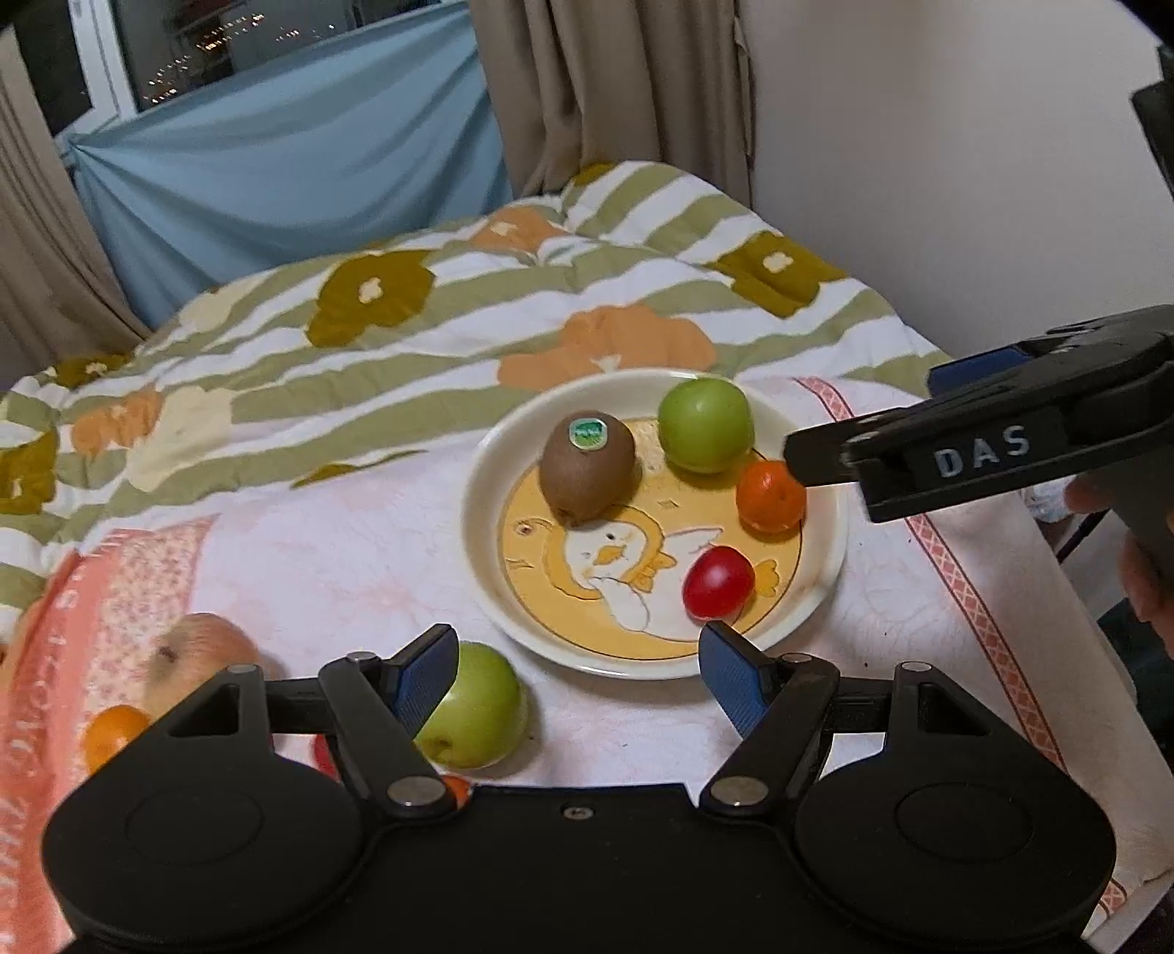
* **object width the brown kiwi seen at (588,455) (metres):** 0.058
* **more distant of the cream plate / the green apple seen at (475,726):** cream plate
* **real distance the cream plate seen at (621,627) to the brown kiwi seen at (588,455) (metres):** 0.089
